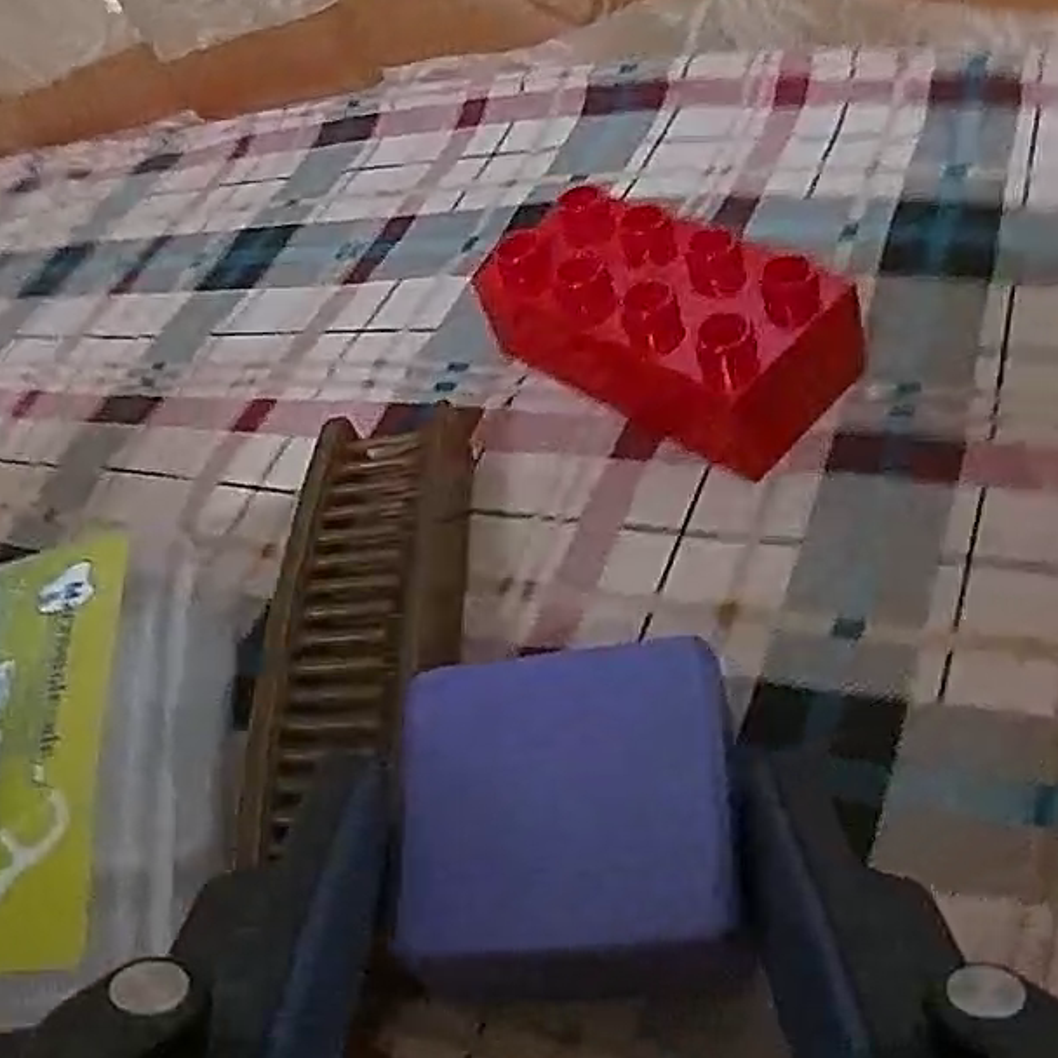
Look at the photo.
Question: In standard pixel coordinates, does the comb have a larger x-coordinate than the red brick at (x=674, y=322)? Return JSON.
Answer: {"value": "no"}

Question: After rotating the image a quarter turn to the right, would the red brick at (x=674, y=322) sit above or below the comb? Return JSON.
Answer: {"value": "below"}

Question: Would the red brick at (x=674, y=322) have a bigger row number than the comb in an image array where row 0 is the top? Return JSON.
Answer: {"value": "no"}

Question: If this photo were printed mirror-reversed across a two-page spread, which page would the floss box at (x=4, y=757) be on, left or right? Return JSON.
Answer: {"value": "right"}

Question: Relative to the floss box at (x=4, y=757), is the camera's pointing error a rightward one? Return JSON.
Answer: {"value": "yes"}

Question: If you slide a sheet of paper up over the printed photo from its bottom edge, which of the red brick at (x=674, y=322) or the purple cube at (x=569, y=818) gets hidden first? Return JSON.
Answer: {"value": "the purple cube"}

